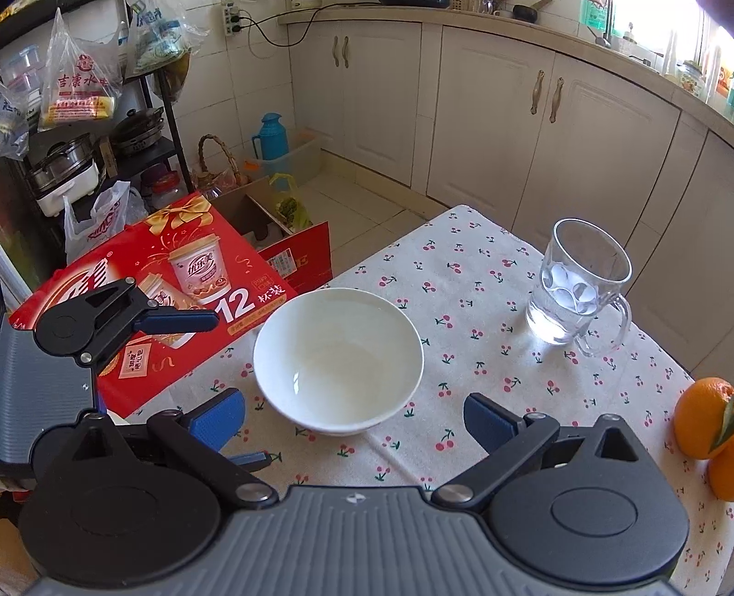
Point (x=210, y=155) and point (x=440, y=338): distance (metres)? 1.506
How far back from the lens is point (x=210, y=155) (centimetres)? 135.9
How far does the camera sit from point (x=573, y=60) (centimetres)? 56.2
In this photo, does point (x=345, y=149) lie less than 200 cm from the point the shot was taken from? Yep.
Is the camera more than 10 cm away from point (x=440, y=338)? Yep.
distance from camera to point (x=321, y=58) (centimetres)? 118.6
